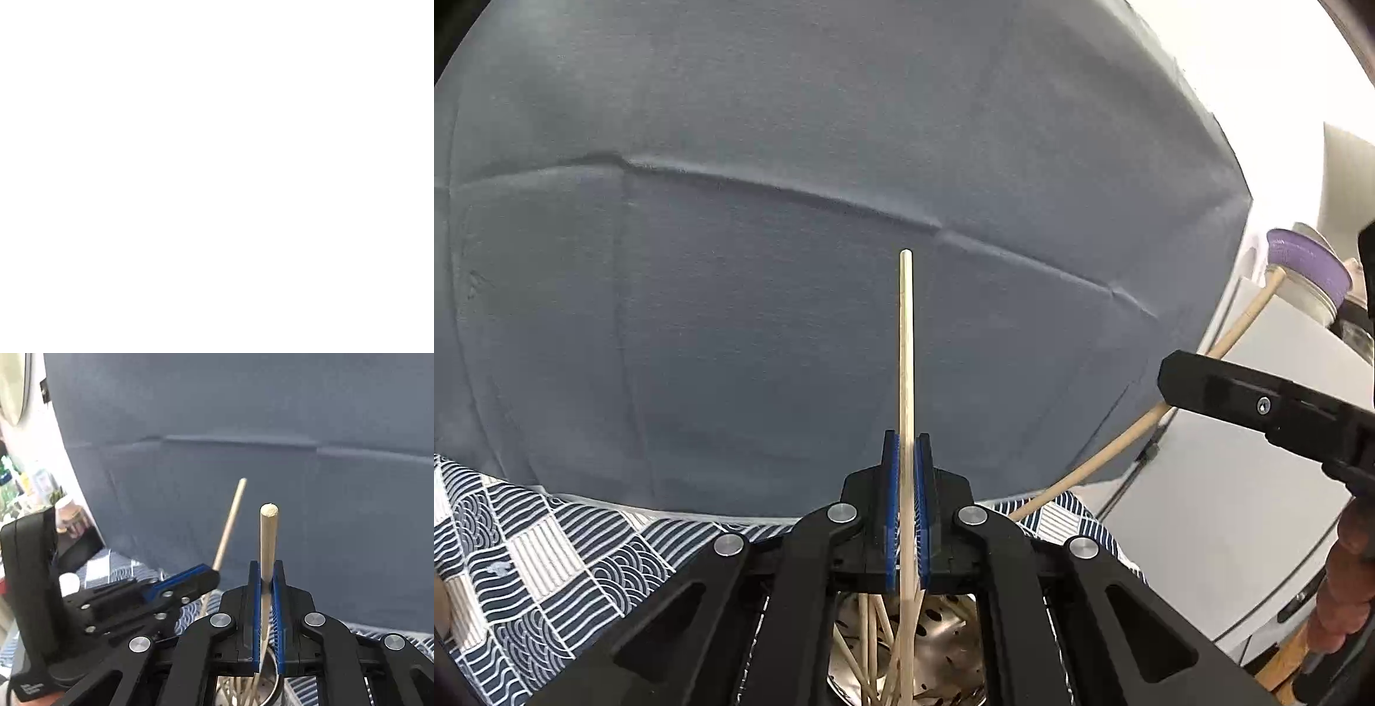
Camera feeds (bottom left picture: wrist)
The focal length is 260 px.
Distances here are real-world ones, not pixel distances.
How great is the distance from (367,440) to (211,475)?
200 millimetres

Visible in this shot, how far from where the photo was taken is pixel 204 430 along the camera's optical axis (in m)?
0.303

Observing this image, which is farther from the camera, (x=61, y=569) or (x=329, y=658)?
(x=61, y=569)

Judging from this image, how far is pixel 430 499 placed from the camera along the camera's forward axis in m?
0.200

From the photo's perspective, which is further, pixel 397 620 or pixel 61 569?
pixel 61 569

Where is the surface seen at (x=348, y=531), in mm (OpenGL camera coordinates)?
(155, -4, -280)

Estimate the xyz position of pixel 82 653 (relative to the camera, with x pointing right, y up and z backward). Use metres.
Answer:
(-0.079, -0.071, -0.122)

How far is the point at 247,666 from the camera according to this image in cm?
7.2

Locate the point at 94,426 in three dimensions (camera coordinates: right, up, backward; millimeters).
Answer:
(-238, 184, -424)

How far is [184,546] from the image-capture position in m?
0.480

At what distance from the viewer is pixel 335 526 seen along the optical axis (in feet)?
0.939

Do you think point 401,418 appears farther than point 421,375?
Yes

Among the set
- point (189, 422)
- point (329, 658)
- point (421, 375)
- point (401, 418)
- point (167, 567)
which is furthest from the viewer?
point (167, 567)

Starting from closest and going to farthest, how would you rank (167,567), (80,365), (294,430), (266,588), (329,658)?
(329,658) → (266,588) → (294,430) → (80,365) → (167,567)

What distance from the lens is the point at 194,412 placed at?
29.5 centimetres

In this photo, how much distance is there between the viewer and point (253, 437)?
0.274 m

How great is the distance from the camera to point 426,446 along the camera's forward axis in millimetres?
176

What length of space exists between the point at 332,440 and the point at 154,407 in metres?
0.236

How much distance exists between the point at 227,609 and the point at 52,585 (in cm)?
10.1

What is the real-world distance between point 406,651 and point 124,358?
0.418 metres

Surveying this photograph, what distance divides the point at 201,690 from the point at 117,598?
15.3 cm

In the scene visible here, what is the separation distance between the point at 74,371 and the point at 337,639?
544 millimetres

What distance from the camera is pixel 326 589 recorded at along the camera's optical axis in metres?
0.361
